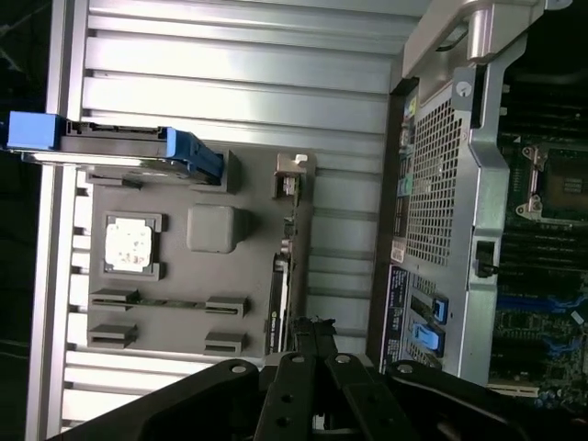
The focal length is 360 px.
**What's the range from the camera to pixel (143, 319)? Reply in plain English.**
Relative to the camera, pixel (143, 319) sits at a depth of 358 mm.

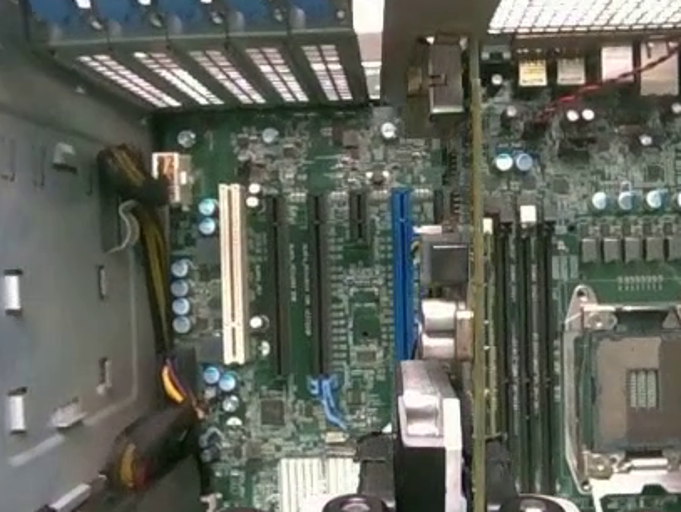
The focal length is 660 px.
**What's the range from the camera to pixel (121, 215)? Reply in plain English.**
Relative to the camera, pixel (121, 215) sits at a depth of 286 mm.

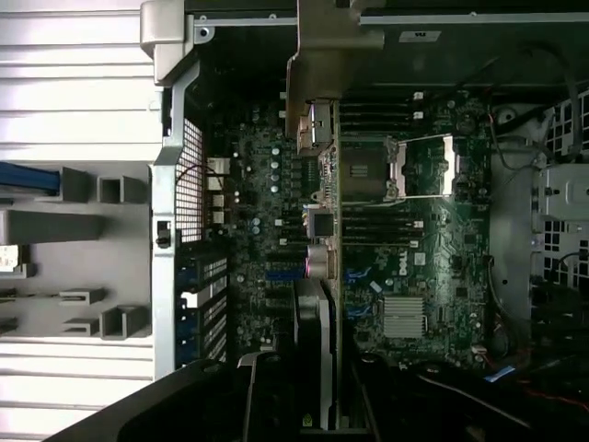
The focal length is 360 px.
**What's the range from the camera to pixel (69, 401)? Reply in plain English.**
Relative to the camera, pixel (69, 401) sits at a depth of 439 mm.

